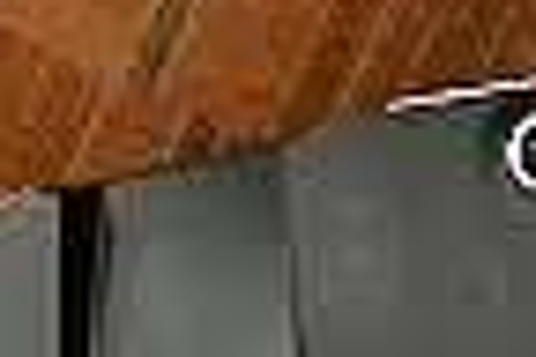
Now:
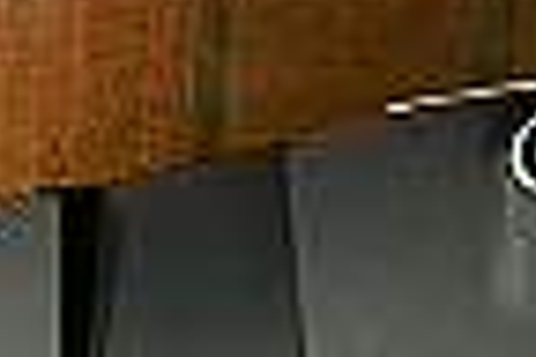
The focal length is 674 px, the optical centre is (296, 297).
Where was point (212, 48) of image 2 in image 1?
[363, 6]
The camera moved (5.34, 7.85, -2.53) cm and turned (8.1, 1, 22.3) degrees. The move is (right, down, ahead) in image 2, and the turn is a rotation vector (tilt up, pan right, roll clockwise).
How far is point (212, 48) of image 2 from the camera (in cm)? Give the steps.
In image 1: (363, 6)
Lens distortion: small
With the camera's turn undone = (363, 6) rotated by (-8.1, -1, -22.3) degrees = (257, 110)
Disparity in y = 110 - 48 = 62 px
Pixels from centre = 110 - 297 = -187 px
Depth = (focal length · move down - pixels from centre · move ahead) / disparity = (674 · 7.85 - (-187) · (-2.53)) / 62 = (5290.9 - 473.11) / 62 = 4817.79 / 62 = 77.7 cm
